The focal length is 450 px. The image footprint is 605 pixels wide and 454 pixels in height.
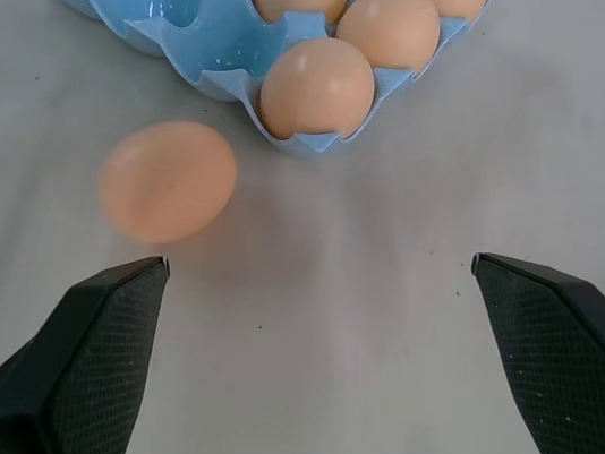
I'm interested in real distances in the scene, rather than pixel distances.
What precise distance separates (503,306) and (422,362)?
70mm

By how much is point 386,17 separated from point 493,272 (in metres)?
0.13

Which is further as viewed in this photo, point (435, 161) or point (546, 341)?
point (435, 161)

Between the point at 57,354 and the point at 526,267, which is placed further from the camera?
the point at 526,267

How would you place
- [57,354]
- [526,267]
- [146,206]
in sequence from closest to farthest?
[57,354] < [526,267] < [146,206]

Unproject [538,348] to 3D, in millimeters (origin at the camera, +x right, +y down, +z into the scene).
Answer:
(41, 21, 77)

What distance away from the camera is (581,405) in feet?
0.22

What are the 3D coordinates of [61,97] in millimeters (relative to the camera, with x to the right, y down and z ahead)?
(-105, -56, 194)

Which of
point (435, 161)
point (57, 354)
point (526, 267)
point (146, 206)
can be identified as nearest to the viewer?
point (57, 354)

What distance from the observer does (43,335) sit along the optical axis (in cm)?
6.5

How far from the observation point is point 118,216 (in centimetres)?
14.1

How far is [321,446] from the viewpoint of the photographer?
0.14 metres

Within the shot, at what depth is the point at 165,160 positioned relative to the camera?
14.3 cm

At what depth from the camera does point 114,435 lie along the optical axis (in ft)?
0.23

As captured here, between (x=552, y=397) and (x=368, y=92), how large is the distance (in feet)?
0.42

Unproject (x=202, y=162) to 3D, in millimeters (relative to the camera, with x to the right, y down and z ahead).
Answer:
(-33, -21, 148)

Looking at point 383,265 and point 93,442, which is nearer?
point 93,442

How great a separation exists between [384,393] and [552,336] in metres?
0.09

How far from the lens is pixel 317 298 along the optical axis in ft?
0.54

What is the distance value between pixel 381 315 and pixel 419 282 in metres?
0.02

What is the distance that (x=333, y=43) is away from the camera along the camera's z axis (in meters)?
0.17

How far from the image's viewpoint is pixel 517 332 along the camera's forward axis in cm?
8.6

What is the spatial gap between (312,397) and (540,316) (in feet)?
0.30
